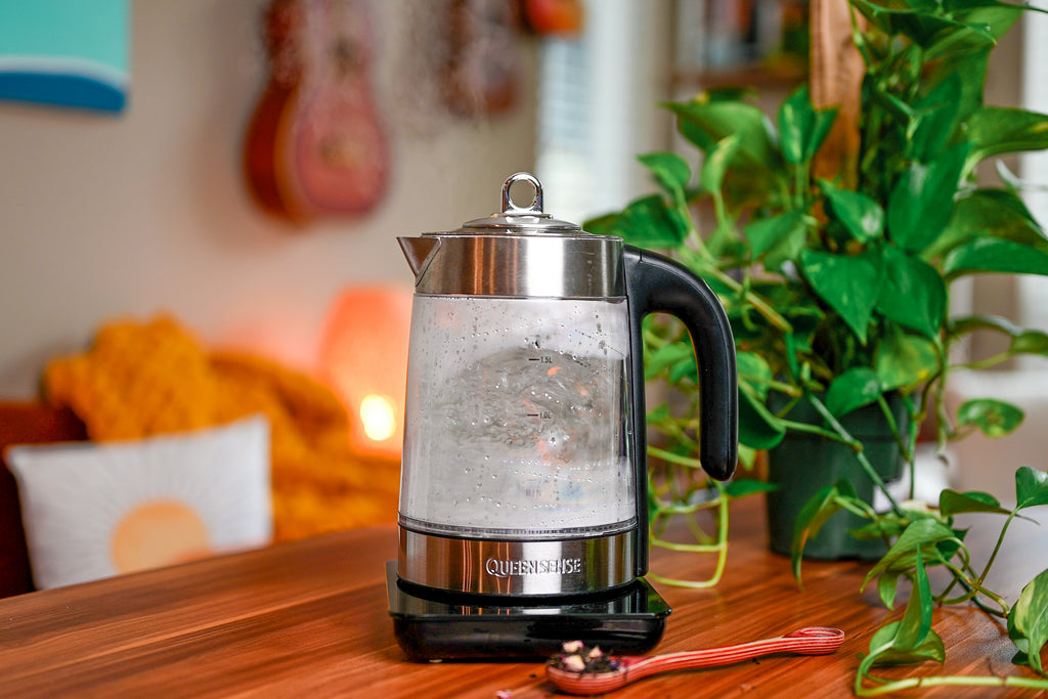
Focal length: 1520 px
[request] Could you estimate how far the black plant pot is from the camera?
Options: 1.2 m | 0.3 m | 0.6 m
[reply] 1.2 m
[request] How much extra depth does the orange knit blanket @ <226, 393> have over the spot at <481, 463>?
Options: 1.2 m | 0.7 m
[reply] 1.2 m
[request] Looking at this photo, what's the depth of the glowing orange lamp?
Options: 1.5 m | 2.5 m
[reply] 2.5 m
[request] Does the spot at <113, 341> or the spot at <523, 107> sit farther from the camera?
Options: the spot at <523, 107> | the spot at <113, 341>
[reply] the spot at <523, 107>
[request] Let me know the depth of the spot at <605, 574>.
Options: 1.1 m | 0.5 m
[reply] 1.1 m
